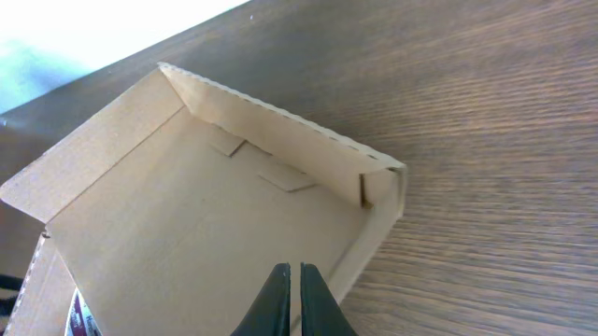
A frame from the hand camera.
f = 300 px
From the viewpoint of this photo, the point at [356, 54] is 209 mm away.
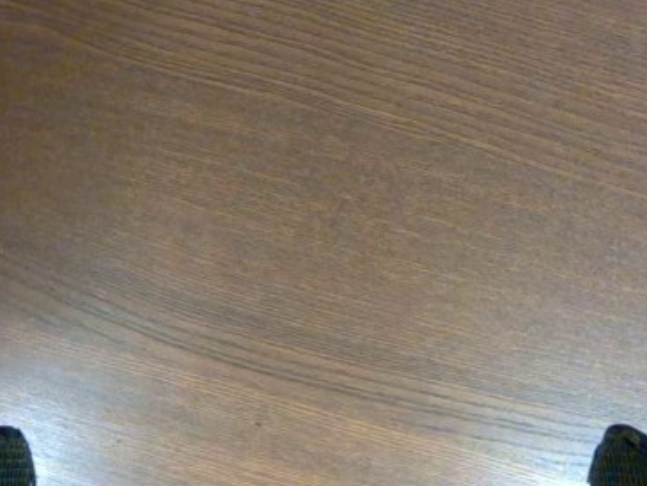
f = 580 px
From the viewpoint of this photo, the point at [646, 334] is 342 mm away.
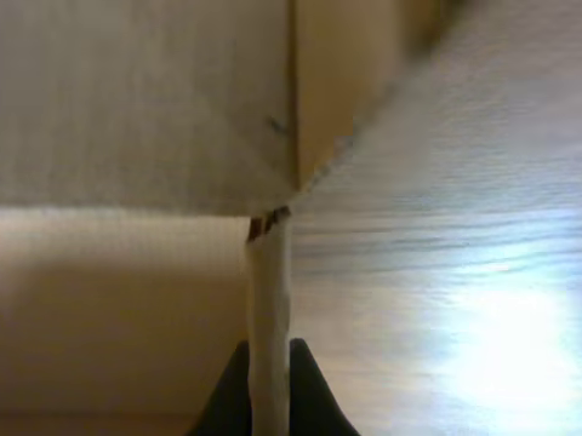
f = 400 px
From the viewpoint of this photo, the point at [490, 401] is 216 mm away.
